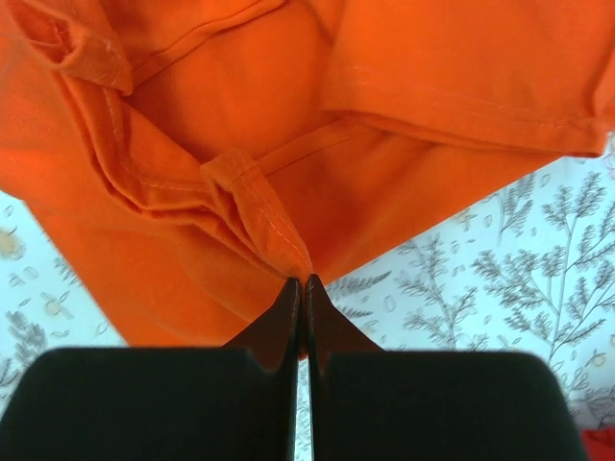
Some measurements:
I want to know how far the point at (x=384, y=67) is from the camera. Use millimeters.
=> About 179 millimeters
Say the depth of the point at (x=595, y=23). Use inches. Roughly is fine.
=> About 7 inches
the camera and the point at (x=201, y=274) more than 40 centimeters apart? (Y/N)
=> N
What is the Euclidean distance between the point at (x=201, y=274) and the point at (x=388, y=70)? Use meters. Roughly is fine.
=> About 0.13 meters
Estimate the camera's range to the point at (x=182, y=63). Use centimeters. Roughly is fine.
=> About 20 centimeters
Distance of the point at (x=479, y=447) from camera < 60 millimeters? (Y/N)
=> Y
